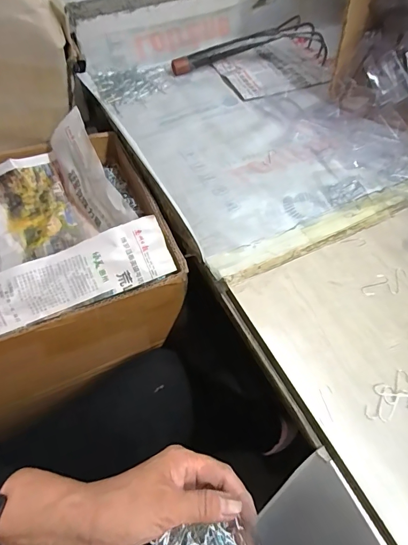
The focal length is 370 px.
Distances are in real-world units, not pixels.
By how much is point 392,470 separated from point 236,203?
33.9 cm

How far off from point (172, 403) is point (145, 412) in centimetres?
3.9

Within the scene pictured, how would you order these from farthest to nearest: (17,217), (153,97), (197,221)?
(153,97)
(17,217)
(197,221)

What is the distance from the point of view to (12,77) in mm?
508

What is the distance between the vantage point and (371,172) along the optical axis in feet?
1.780

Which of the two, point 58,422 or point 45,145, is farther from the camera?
point 45,145

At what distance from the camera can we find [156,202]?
53.0 centimetres

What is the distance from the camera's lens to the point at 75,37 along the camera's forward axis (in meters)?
0.620

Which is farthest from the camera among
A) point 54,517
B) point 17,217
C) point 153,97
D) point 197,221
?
point 153,97

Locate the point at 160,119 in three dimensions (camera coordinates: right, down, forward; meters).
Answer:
(-0.071, -0.251, 0.607)

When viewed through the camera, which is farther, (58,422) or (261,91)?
(261,91)

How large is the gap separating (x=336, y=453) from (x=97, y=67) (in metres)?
0.701

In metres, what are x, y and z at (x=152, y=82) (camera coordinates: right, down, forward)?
(-0.092, -0.343, 0.665)

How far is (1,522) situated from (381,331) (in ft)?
1.220

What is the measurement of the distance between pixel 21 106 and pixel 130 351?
0.385 metres

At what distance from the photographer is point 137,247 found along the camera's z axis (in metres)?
0.440

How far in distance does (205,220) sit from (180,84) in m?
0.339

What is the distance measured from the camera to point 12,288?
0.414m

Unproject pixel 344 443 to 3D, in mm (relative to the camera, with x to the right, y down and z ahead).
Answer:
(126, 151, 329)

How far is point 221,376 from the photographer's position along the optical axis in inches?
25.99

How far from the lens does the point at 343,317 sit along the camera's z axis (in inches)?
15.96

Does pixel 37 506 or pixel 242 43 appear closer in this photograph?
pixel 37 506

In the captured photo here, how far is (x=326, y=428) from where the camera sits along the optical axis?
1.098 ft
